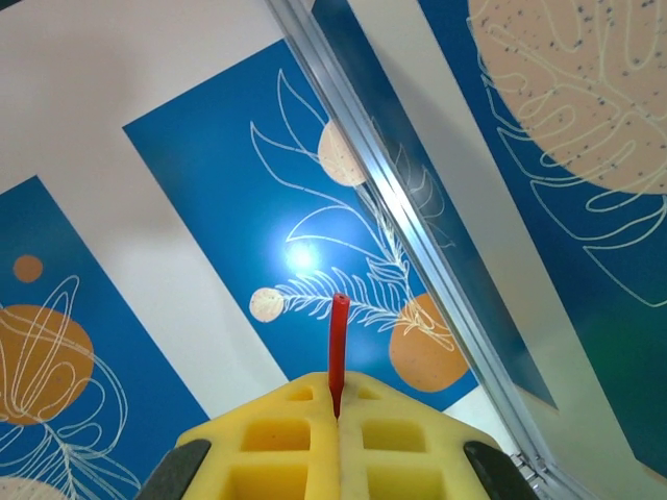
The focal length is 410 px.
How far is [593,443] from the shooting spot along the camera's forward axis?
0.504 m

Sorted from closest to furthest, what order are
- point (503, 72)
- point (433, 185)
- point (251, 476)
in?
point (251, 476) < point (503, 72) < point (433, 185)

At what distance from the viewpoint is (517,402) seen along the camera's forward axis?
2.127ft

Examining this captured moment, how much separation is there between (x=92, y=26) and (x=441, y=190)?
19.41 inches

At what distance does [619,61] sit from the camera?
0.732 ft

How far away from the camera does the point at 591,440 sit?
507mm

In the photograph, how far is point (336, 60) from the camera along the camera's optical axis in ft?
1.795

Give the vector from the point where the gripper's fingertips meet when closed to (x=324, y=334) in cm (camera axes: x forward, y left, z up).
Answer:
(52.1, 1.1, -9.4)

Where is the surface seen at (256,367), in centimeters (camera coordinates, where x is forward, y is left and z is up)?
(60.0, 10.9, -17.2)

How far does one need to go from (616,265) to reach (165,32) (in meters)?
0.579

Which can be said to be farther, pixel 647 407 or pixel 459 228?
pixel 459 228

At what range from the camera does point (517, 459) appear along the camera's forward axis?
0.689 metres

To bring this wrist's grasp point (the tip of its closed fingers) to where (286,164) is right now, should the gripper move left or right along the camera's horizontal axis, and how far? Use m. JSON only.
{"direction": "left", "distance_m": 0.066}

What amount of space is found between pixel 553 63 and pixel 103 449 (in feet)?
2.245

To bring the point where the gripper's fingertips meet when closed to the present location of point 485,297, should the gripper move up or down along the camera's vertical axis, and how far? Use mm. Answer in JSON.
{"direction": "down", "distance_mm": 31}

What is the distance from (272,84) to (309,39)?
0.078 m

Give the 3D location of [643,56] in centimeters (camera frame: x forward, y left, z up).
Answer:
(21.1, -16.2, 10.0)

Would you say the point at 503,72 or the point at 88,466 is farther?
the point at 88,466

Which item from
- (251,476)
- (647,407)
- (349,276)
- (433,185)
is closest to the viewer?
(251,476)

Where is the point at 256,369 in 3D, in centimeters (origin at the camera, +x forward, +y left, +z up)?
(60.0, 10.9, -17.5)

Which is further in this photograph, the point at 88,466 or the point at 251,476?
the point at 88,466

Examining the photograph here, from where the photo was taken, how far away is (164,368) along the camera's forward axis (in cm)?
57.5

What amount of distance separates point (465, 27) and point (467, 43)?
1.2 cm

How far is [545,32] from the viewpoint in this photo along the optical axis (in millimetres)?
254

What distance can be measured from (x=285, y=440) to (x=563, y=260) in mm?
361

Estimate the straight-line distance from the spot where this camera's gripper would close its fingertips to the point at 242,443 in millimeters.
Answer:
33

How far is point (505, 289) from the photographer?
0.491 metres
